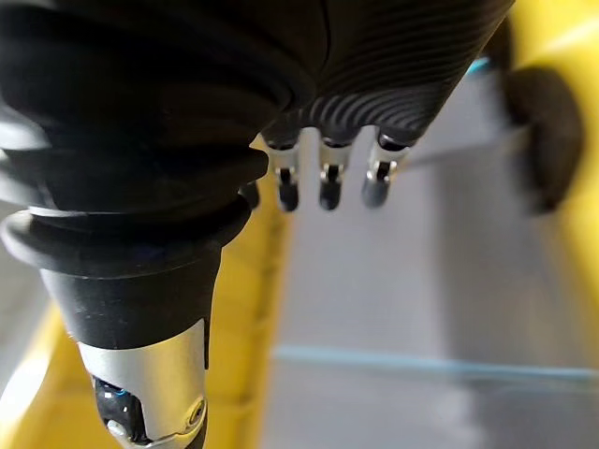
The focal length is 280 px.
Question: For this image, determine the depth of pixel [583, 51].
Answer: 26.6 cm.

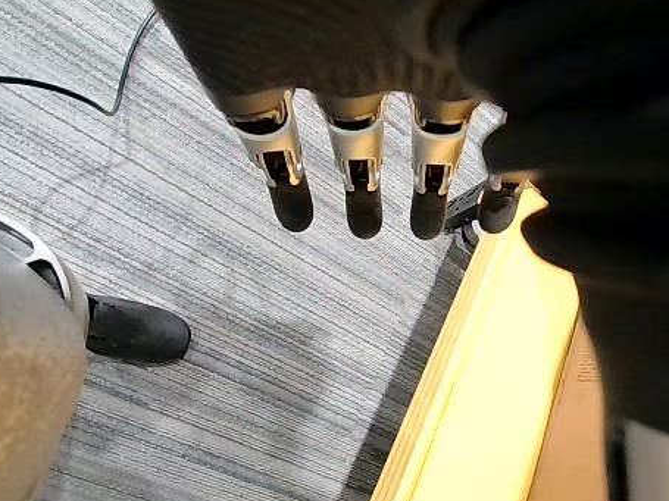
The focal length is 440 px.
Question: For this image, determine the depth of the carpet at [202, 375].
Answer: 56.0 cm.

